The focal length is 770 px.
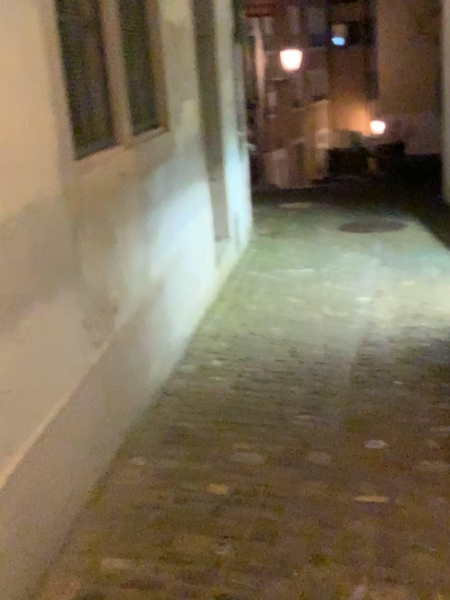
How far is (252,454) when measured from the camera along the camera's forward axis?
9.21 ft

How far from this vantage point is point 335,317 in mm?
4462

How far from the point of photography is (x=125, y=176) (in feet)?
10.8

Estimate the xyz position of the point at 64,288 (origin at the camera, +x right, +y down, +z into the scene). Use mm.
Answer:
(-514, -38, 2470)

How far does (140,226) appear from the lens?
11.4ft

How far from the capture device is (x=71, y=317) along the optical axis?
99.4 inches

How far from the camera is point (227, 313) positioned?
4630mm

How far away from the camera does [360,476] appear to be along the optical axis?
2.59m

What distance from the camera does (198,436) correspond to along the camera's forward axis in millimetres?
2983

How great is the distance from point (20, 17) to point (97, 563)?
1542mm

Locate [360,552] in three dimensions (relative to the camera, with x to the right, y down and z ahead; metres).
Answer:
(0.37, 0.68, 2.16)

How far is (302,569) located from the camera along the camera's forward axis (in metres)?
2.10

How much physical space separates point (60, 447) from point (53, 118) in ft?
3.38

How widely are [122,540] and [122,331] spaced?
39.8 inches

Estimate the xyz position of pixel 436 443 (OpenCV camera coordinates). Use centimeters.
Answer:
(75, 50, 277)

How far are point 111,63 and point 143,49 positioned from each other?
0.78 m
